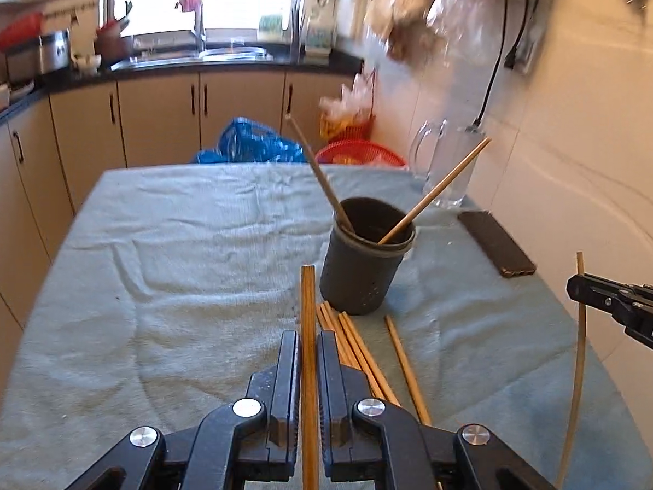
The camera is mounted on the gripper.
- What's the grasp width for the dark round cup? Tell me briefly.
- About 70 mm, judging by the image.
- What is the real-world size of the dark round cup at its longest? Tell me briefly.
- It's 123 mm long.
- How far is the chopstick near (422, 204) away from the black phone near (504, 253)? Tell me briefly.
- Straight line: 258 mm.
